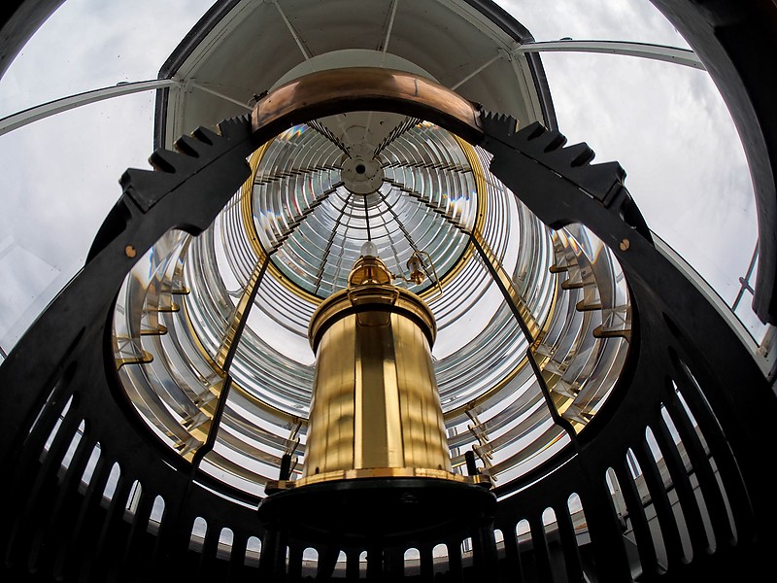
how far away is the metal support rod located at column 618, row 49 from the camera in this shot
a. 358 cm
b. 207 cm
a. 358 cm
